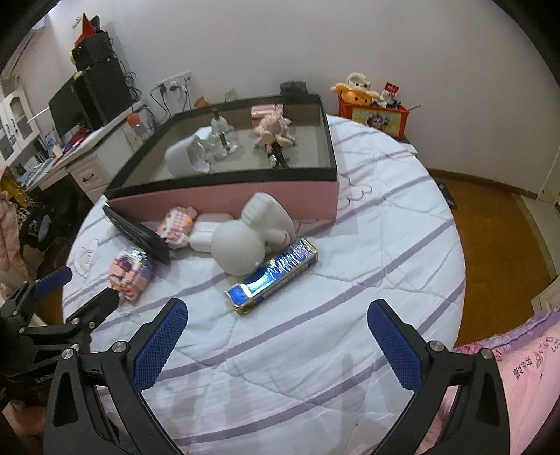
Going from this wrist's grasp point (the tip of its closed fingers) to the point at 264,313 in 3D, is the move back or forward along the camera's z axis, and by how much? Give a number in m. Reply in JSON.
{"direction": "forward", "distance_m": 0.030}

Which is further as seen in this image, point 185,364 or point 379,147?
point 379,147

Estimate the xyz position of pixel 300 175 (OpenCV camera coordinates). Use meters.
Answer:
(0.020, -0.053, 0.172)

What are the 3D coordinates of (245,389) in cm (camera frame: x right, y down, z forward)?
(-2.1, 10.4, 12.3)

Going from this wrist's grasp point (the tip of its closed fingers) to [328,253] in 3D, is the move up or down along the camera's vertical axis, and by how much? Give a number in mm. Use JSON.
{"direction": "up", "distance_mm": 24}

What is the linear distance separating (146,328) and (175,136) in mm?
390

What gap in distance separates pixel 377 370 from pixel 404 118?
1077mm

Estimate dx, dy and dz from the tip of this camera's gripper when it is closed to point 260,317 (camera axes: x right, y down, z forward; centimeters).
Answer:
(-1.3, 2.2, 2.8)

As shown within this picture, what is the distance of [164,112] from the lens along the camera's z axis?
1.032 meters

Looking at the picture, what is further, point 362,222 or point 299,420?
point 362,222

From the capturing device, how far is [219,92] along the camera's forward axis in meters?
0.966

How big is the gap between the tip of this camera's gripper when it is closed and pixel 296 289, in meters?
0.041

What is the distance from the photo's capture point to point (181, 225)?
0.641 feet

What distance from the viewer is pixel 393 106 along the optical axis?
0.792 metres

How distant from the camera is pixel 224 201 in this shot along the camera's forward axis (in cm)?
20.1

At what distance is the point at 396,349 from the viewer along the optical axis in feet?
0.240

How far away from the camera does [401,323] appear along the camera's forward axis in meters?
0.079

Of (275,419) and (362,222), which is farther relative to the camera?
(362,222)

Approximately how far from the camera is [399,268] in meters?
0.163

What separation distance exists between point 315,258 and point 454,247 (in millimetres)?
152

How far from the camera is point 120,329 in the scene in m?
0.157

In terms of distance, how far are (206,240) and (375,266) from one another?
0.501 ft

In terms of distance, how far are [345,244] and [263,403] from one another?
0.146m

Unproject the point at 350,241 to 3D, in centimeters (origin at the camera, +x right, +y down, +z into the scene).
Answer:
(6.7, 0.2, 18.7)

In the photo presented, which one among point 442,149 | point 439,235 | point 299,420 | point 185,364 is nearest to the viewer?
point 299,420

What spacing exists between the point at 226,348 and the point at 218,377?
2.4cm

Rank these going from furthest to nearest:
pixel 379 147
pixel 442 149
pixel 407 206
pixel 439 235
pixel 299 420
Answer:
1. pixel 442 149
2. pixel 379 147
3. pixel 407 206
4. pixel 439 235
5. pixel 299 420
